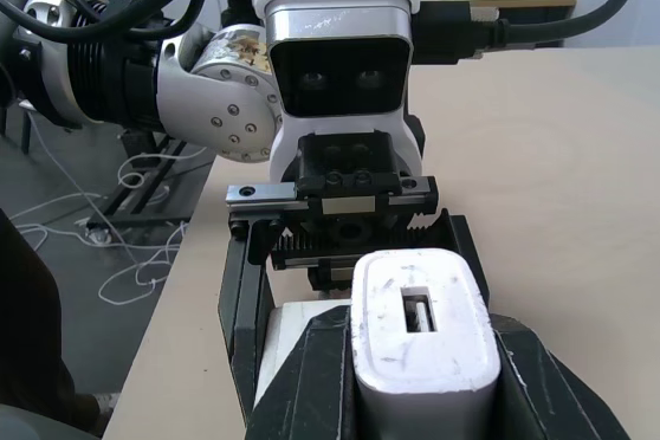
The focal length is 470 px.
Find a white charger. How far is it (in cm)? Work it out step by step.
Pixel: (424, 347)
Opposite edges: (362, 399), (492, 390)
Span in pixels = sqrt((492 - 362)^2 + (399 - 390)^2) = 130 px
Real span: about 1.9 cm
Depth = focal length * real span / span in pixels = 470 * 1.9 / 130 = 6.9 cm
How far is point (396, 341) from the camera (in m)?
0.073
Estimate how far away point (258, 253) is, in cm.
15.9
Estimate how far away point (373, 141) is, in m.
0.179
